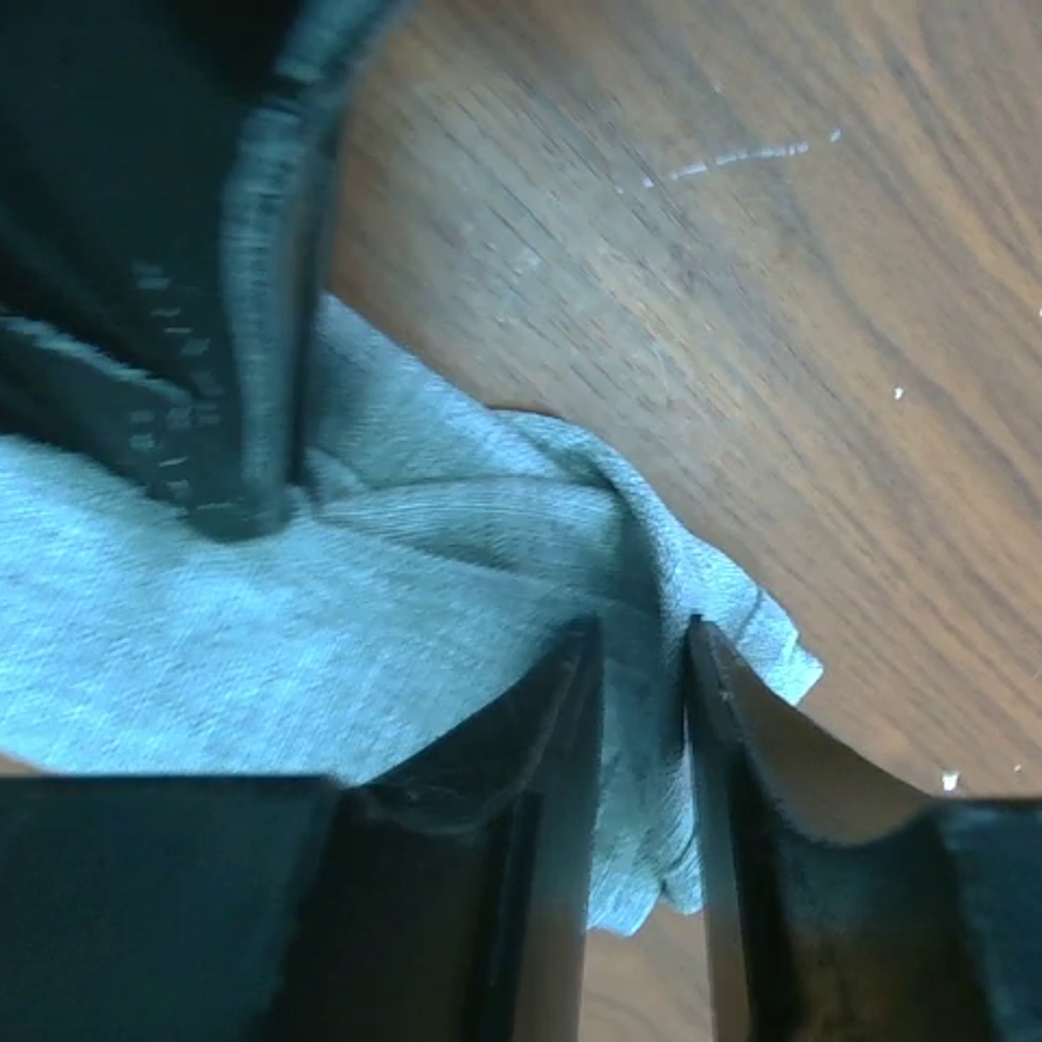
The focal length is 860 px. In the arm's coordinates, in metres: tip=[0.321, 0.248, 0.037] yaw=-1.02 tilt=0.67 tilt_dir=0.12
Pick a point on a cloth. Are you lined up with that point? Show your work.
Cloth: at (113, 641)
Spot straight below the gripper: (628, 621)
Error right in the picture ≈ -0.082 m
Error up in the picture ≈ 0.007 m (measured parallel to the ground, though from here the point appears below the landing spot)
Picture right, in the arm's axes = (cos(yaw), sin(yaw)) = (cos(-1.02), sin(-1.02)) = (0.523, -0.852)
Picture up, in the arm's axes = (-sin(yaw), cos(yaw)) = (0.852, 0.523)
Move = error right * picture right + error up * picture up = -0.082 * (0.523, -0.852) + 0.007 * (0.852, 0.523) = (-0.037, 0.074) m
Target = tip + move = (0.321, 0.248) + (-0.037, 0.074) = (0.284, 0.322) m
Length of the move = sqrt((-0.037)^2 + 0.074^2) = 0.083 m
Lined up (within 0.02 m)? 0.083 >= 0.02, so no
